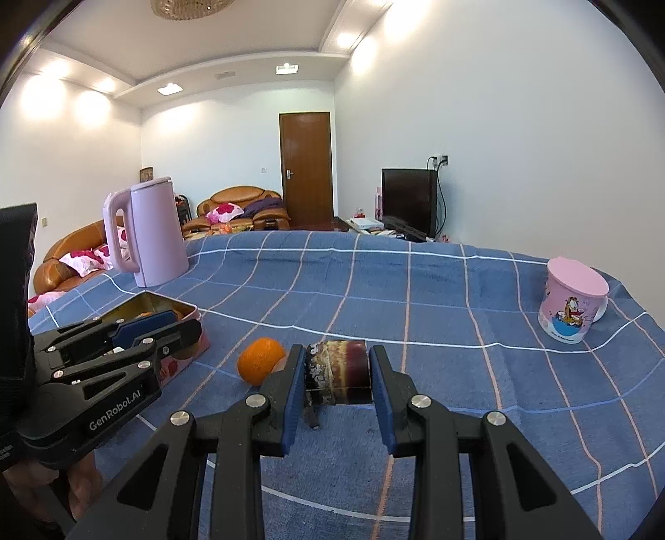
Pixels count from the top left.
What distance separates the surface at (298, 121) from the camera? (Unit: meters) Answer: around 3.650 meters
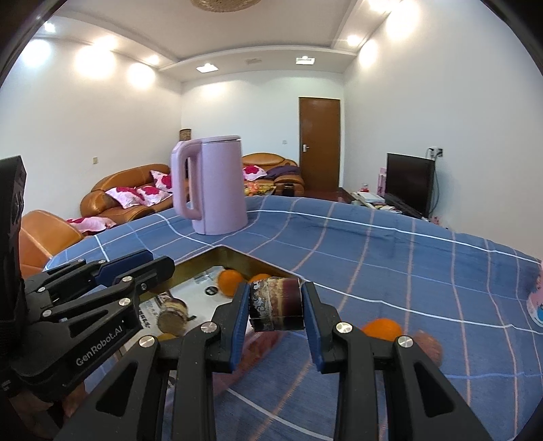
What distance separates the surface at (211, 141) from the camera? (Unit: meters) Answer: around 0.378 meters
